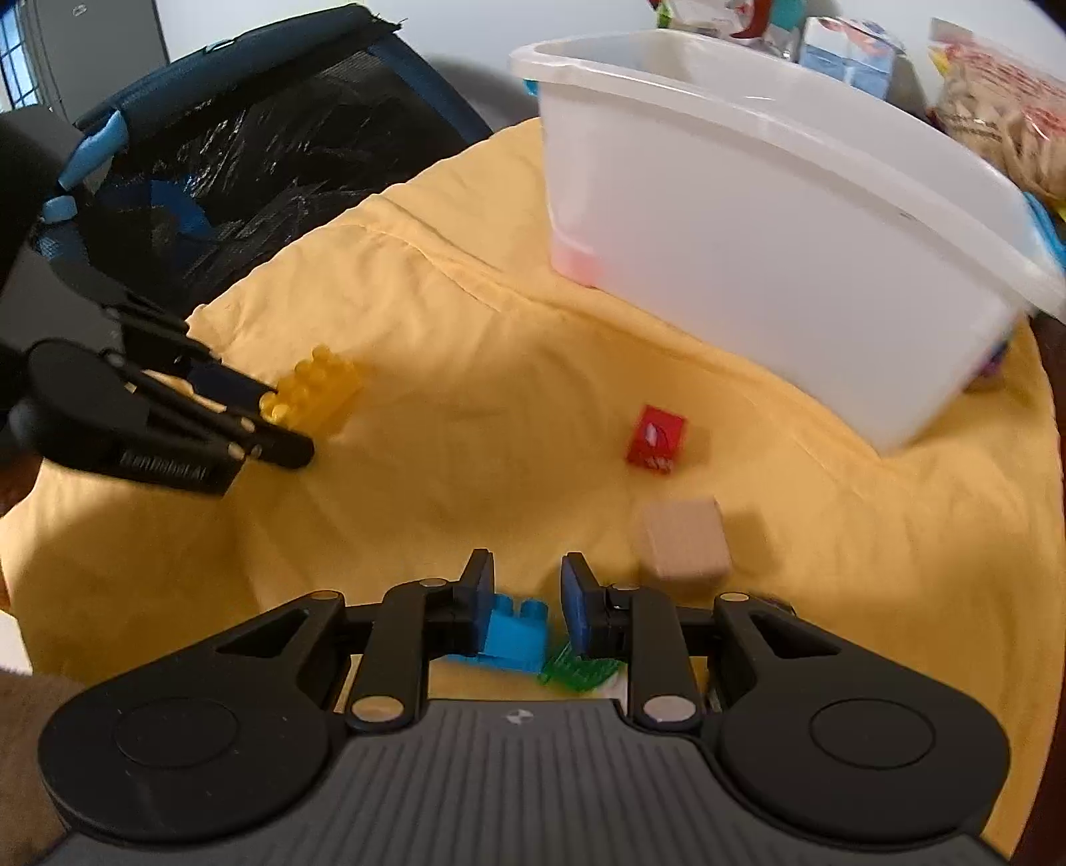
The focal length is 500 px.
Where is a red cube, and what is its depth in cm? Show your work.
Position in the image: (660, 431)
Edges: (647, 468), (666, 411)
Apparent size = √((666 − 647)² + (468 − 411)²) = 60 px
Real size ≈ 2.6 cm
Depth = focal length × real size ÷ apparent size = 500 × 2.6 ÷ 60 = 21.7 cm
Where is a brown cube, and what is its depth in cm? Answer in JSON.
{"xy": [683, 545], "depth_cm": 16.4}
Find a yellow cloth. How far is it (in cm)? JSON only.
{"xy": [508, 380], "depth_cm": 24.0}
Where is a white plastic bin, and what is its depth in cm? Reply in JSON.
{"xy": [727, 188], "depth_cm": 17.4}
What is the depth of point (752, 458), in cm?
21.3
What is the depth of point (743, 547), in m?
0.19
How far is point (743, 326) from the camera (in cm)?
22.3
